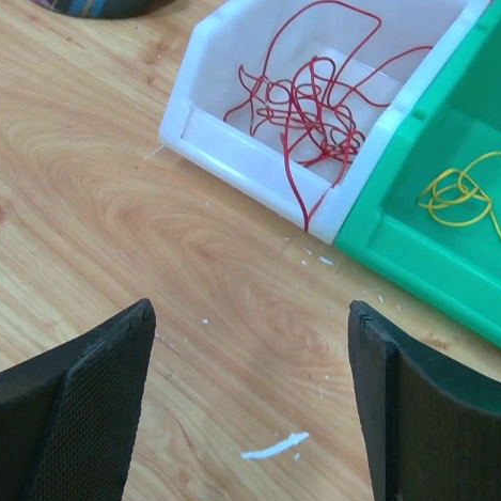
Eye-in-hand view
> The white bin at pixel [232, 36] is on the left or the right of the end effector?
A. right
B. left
B. left
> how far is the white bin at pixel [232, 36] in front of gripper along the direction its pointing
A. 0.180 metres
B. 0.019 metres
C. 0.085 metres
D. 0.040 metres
A. 0.180 metres
